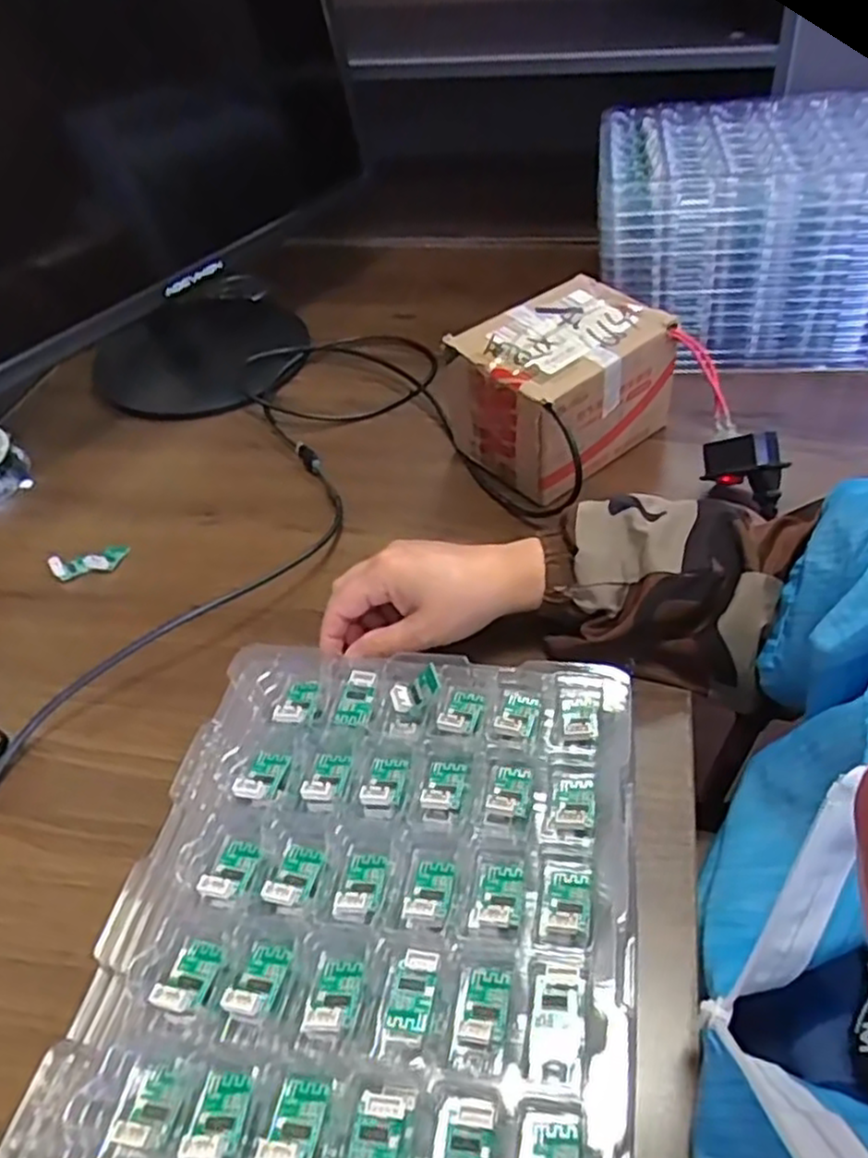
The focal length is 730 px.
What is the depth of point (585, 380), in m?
0.513
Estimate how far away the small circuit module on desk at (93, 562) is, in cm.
52.0
